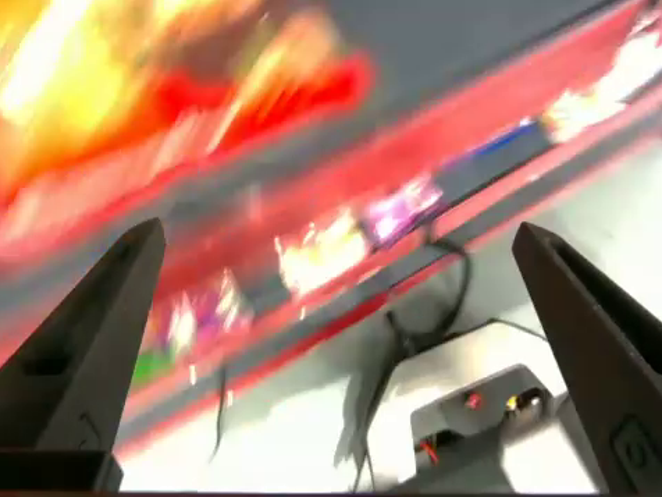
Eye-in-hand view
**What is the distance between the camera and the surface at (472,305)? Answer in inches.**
45.0 inches

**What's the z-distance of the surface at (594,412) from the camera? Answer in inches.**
3.8 inches

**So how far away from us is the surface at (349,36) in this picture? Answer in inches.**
9.0 inches

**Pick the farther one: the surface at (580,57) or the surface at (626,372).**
the surface at (580,57)

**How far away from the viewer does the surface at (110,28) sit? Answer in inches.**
6.3 inches

